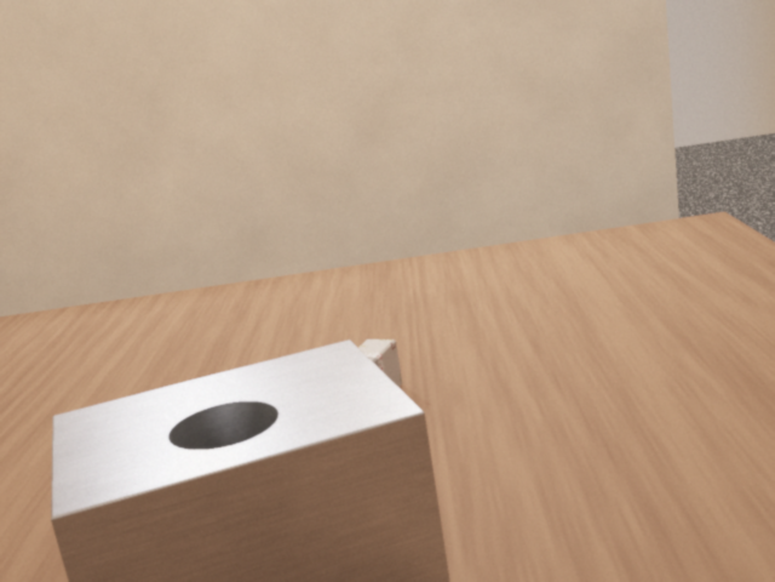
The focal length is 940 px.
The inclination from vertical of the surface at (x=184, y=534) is 0 degrees.
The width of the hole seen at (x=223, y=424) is 3.1 cm.
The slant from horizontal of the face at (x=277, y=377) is 0 degrees.
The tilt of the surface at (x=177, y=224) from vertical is 0 degrees.
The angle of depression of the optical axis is 17 degrees.
